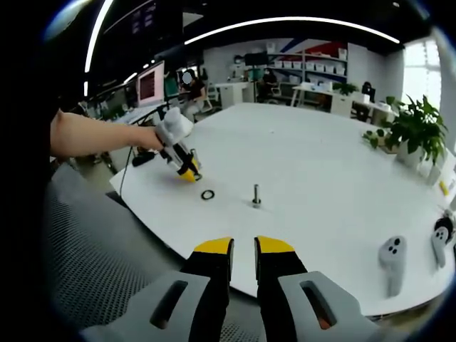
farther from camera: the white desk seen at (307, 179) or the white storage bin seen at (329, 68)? The white storage bin lies farther out.
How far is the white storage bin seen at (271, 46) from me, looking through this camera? It's 157.6 inches away.
